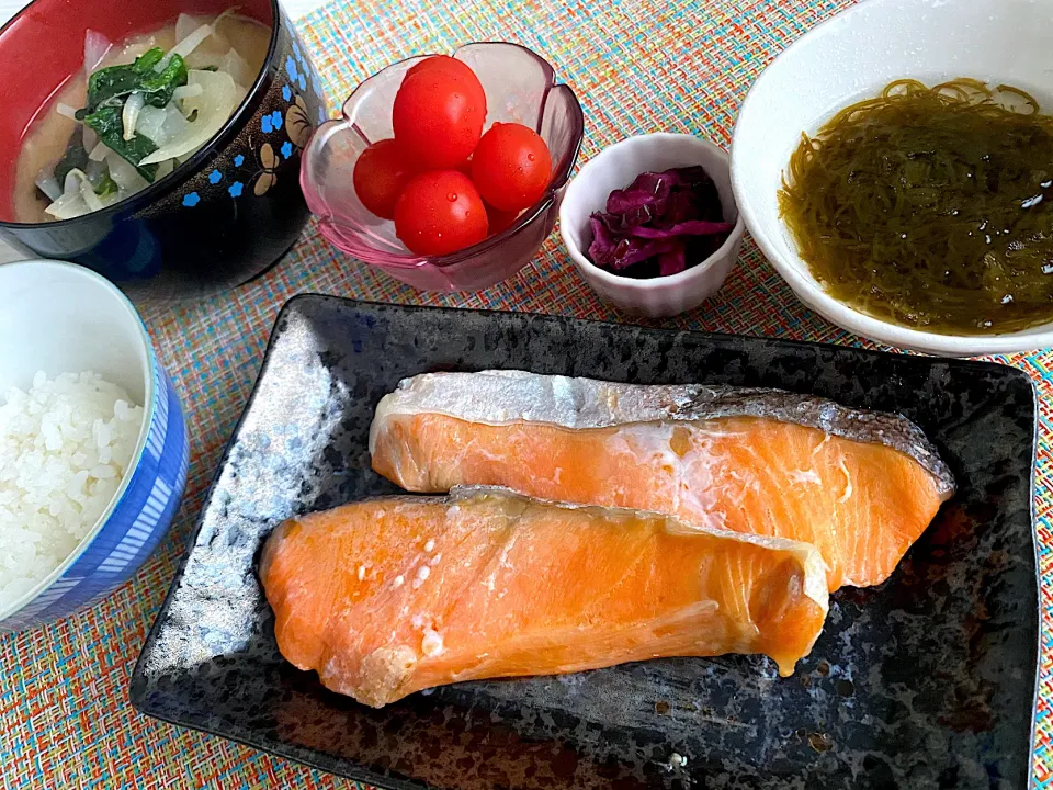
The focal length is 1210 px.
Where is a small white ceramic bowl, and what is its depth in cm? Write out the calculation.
Position in the image: (621, 177)
Opposite edges: (632, 137), (667, 315)
Apparent size = sqrt((667 - 632)**2 + (315 - 137)**2) = 181 px
True size ~ 5.6 cm
Depth = focal length * true size / apparent size = 1210 * 5.6 / 181 = 37.4 cm
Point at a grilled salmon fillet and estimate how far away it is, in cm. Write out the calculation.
Position in the image: (677, 459)
Opposite edges: (378, 415), (949, 494)
Apparent size = sqrt((949 - 378)**2 + (494 - 415)**2) = 576 px
True size ~ 16.1 cm
Depth = focal length * true size / apparent size = 1210 * 16.1 / 576 = 33.8 cm
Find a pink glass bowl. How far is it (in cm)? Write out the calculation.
Position in the image: (373, 123)
Opposite edges: (323, 226), (579, 105)
Apparent size = sqrt((579 - 323)**2 + (226 - 105)**2) = 283 px
True size ~ 9.2 cm
Depth = focal length * true size / apparent size = 1210 * 9.2 / 283 = 39.3 cm
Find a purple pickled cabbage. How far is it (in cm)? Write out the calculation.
Position in the image: (659, 224)
Opposite edges: (589, 252), (720, 200)
Apparent size = sqrt((720 - 589)**2 + (252 - 200)**2) = 141 px
True size ~ 4.3 cm
Depth = focal length * true size / apparent size = 1210 * 4.3 / 141 = 36.9 cm
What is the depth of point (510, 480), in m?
0.351
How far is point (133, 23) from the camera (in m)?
0.404
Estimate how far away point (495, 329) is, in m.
0.370
